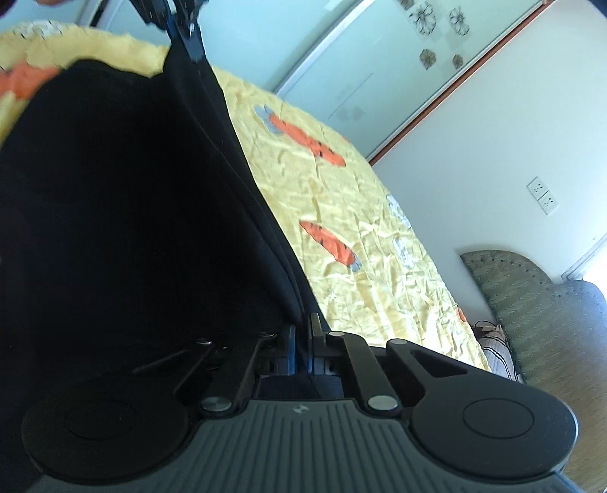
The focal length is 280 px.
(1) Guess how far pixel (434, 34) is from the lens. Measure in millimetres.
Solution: It's 881 millimetres away.
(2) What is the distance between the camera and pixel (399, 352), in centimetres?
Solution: Roughly 7.9 centimetres from the viewpoint.
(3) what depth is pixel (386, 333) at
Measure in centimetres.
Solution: It's roughly 31.1 centimetres from the lens.
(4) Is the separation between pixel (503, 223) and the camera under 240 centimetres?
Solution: Yep.
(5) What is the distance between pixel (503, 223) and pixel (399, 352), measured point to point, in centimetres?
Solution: Close to 139.9 centimetres.
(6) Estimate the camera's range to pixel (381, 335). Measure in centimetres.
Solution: That's 30.2 centimetres.
